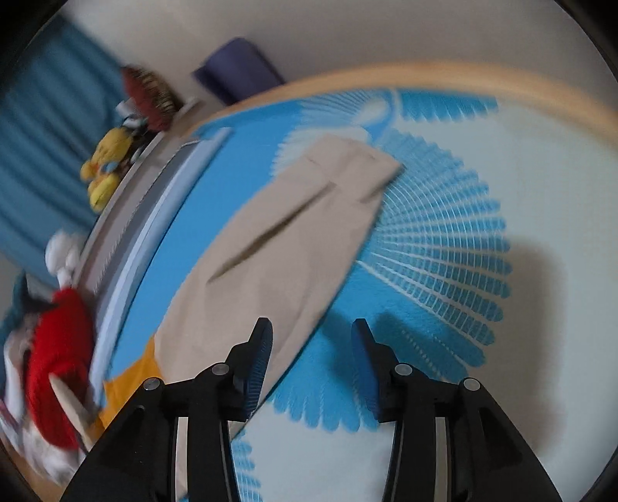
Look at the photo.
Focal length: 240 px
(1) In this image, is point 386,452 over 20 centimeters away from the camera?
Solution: No
